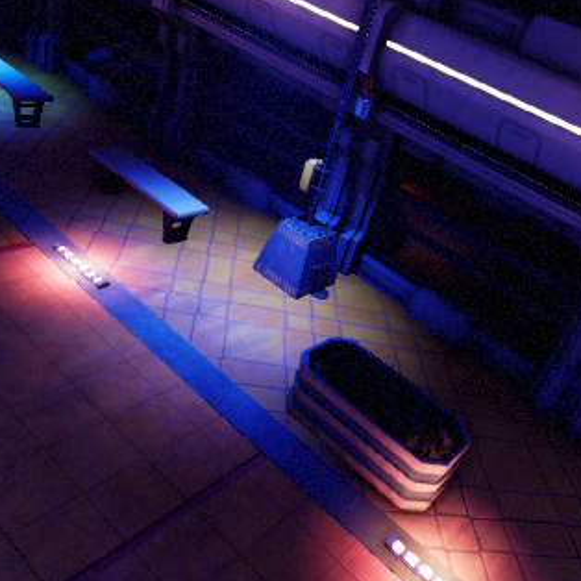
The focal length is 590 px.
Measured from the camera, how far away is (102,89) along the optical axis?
14.7 metres

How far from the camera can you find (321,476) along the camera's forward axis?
7028 mm

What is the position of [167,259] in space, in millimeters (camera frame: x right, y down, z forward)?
(-1909, -529, 10069)

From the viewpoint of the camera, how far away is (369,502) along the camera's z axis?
270 inches

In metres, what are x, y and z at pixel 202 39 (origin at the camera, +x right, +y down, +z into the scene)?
(-1.68, -5.07, 12.09)

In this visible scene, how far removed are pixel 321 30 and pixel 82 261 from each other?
500 centimetres

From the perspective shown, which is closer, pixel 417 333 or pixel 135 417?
pixel 135 417

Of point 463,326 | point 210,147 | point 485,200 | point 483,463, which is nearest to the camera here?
point 483,463

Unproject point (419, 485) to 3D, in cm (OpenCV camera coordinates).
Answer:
(147, 216, 657)

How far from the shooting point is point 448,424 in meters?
7.16

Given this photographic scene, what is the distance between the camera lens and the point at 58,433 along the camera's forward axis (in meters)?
6.86

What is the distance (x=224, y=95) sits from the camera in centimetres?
1257

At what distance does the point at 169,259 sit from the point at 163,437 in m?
3.73

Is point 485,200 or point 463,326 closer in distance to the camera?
point 485,200

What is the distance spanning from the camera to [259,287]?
10.0 metres

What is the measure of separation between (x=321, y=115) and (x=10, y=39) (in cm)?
1082

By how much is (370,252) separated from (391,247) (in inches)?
16.3

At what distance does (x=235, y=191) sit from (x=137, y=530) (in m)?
7.78

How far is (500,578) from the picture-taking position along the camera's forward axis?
6.38 meters

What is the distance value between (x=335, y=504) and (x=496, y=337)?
438 centimetres

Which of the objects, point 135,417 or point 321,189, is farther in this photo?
point 321,189

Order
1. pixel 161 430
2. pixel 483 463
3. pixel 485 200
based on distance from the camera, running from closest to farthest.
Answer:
pixel 161 430 < pixel 483 463 < pixel 485 200

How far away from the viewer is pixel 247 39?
34.4 ft
